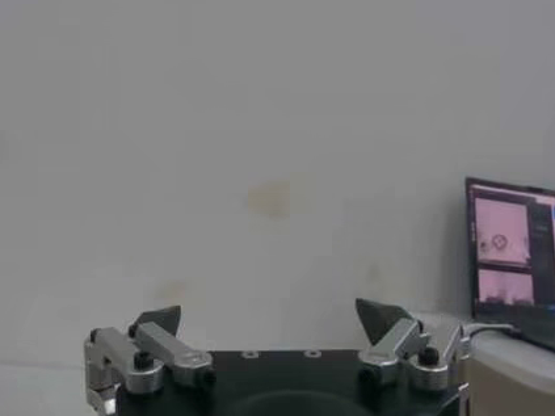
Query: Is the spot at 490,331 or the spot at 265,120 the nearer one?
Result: spot at 490,331
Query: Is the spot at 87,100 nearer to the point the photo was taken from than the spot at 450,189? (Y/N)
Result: Y
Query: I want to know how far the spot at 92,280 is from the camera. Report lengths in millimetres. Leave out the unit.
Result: 713
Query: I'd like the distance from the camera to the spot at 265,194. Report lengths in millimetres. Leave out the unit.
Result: 776
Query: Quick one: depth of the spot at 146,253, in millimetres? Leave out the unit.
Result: 732
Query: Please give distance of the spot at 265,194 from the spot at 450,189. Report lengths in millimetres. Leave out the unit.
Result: 361
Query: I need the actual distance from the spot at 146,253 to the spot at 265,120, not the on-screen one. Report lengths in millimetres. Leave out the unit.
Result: 316
